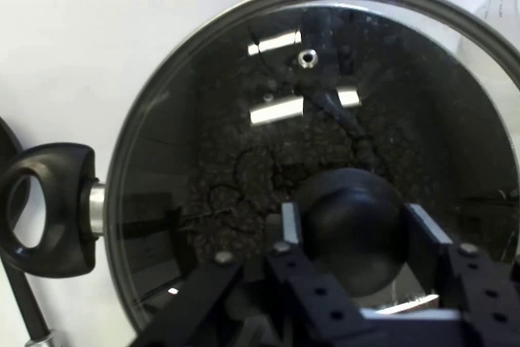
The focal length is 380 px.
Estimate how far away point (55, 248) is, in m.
0.207
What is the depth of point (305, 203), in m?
0.172
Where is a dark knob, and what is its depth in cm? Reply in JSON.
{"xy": [351, 241], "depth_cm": 15.7}
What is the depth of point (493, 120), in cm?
21.7
